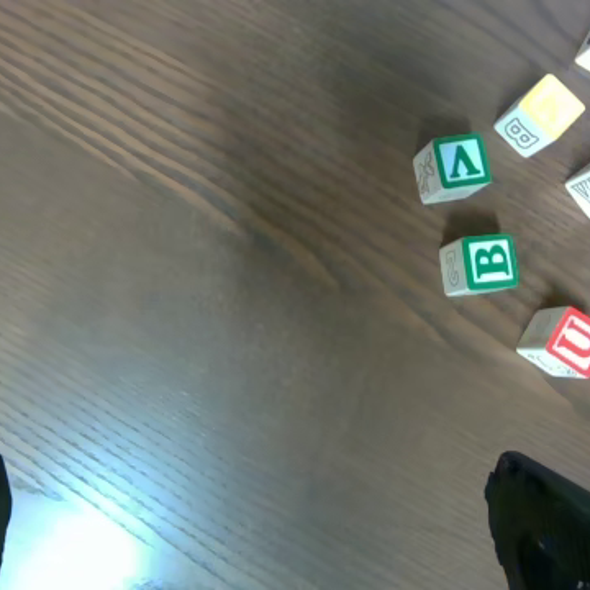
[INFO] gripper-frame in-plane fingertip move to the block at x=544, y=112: 0.175 metres right and 0.033 metres up
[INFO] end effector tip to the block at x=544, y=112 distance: 0.308 metres
